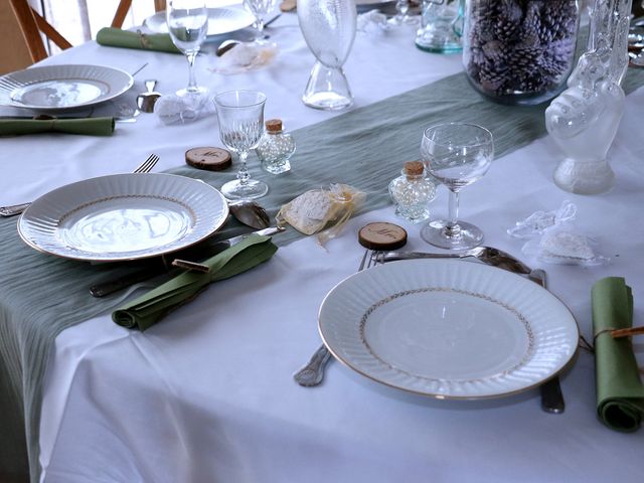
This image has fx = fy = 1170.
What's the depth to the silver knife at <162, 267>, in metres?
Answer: 1.26
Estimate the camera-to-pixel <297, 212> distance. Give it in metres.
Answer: 1.37
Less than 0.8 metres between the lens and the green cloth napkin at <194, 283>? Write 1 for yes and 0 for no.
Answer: 0
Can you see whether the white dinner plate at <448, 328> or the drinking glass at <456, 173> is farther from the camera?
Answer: drinking glass
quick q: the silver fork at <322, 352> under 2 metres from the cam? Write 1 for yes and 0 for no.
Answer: 1
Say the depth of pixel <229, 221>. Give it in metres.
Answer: 1.37
